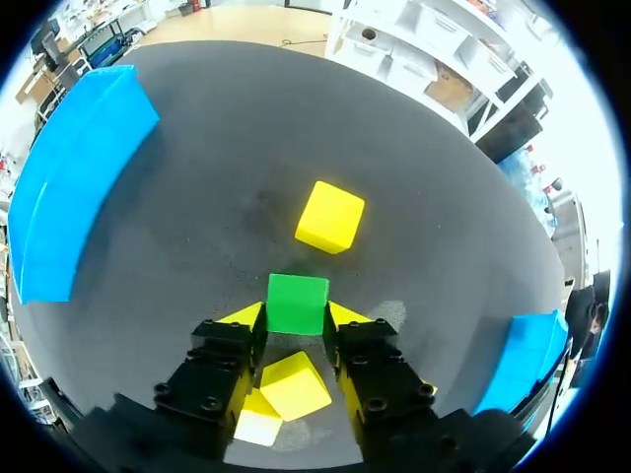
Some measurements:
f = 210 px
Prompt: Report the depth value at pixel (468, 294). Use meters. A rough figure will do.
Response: 0.13 meters.

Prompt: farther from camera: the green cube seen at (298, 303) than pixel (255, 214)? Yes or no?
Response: No.

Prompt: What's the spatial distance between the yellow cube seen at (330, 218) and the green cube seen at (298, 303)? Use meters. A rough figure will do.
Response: 0.05 meters.

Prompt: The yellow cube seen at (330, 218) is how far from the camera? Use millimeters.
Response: 107 millimeters.

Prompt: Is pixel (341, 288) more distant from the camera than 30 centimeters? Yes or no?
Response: No.

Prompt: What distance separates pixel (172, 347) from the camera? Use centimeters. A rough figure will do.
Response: 11 centimeters.

